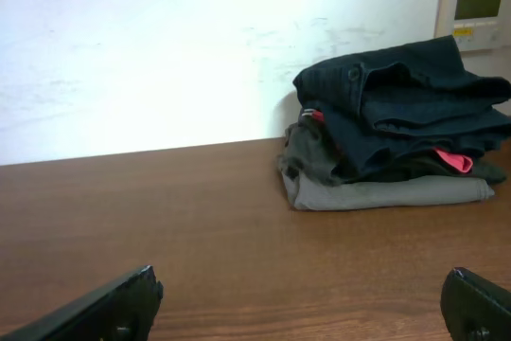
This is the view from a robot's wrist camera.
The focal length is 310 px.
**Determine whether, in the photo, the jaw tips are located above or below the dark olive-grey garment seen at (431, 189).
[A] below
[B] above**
[A] below

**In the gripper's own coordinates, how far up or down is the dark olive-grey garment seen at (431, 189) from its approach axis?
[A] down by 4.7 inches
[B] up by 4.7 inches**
[A] down by 4.7 inches

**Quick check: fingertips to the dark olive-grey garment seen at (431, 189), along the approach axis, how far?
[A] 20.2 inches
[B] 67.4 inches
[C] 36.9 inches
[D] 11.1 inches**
[D] 11.1 inches

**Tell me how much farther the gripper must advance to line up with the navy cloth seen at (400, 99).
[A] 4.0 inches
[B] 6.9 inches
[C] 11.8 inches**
[C] 11.8 inches

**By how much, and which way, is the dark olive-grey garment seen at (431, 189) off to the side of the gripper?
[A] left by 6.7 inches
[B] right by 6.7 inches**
[B] right by 6.7 inches

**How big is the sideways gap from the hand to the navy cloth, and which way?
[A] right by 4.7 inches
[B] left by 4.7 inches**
[A] right by 4.7 inches

